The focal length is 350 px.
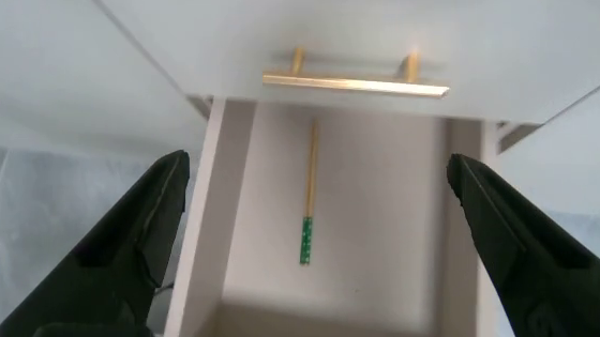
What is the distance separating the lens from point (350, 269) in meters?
0.525

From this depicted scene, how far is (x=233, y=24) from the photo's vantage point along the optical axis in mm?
293

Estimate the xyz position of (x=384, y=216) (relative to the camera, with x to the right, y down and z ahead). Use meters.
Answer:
(0.130, 0.075, 0.542)

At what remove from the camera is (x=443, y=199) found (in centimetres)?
54.1

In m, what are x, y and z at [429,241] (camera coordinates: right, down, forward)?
(0.194, 0.109, 0.525)

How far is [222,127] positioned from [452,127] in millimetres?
347

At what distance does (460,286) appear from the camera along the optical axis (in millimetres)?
442

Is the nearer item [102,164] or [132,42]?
[132,42]

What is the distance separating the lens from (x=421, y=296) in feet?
1.663

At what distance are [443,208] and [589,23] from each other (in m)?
0.328

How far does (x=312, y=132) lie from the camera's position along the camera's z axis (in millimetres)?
591

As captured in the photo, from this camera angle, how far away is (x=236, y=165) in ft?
1.739

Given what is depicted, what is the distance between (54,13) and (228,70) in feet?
0.518

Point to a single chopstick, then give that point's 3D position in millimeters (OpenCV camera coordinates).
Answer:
[310, 198], at (16, 48, 555)

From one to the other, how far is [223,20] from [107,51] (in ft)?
0.489

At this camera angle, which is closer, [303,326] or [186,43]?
[186,43]

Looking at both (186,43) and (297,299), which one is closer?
(186,43)

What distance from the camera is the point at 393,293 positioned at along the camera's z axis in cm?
51.2
